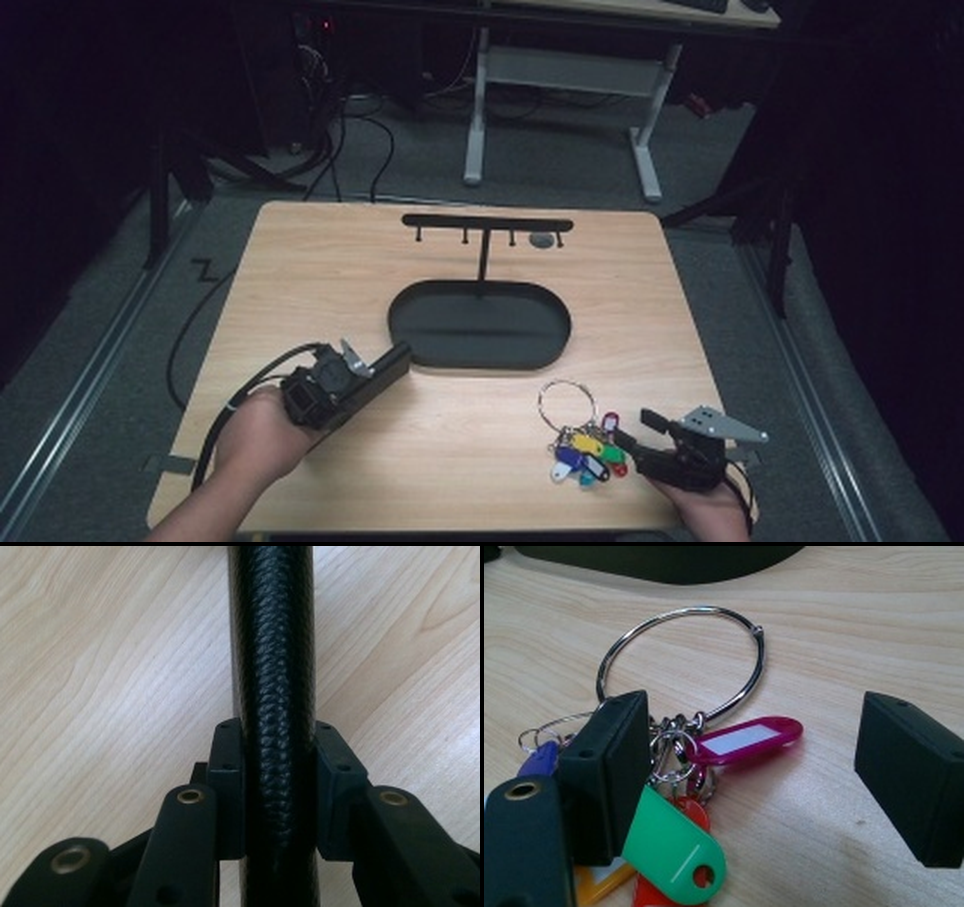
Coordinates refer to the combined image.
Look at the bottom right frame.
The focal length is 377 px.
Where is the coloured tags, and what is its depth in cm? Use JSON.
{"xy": [674, 849], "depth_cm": 11.3}
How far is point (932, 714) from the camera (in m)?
0.14
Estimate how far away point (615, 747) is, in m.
0.07
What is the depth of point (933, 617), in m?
0.17
